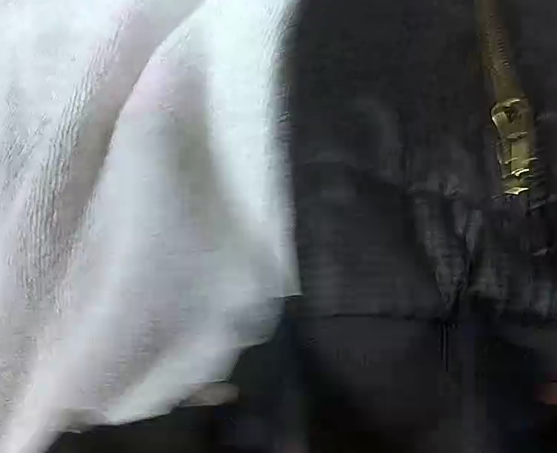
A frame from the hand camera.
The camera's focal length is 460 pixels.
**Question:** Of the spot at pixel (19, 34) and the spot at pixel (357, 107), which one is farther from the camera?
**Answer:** the spot at pixel (19, 34)

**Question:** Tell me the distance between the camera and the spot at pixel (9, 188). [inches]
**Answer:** 5.9 in

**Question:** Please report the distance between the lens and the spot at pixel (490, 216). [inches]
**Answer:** 5.2 in

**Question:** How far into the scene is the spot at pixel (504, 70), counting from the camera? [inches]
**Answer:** 6.2 in

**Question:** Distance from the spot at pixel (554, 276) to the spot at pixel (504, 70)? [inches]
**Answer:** 3.4 in

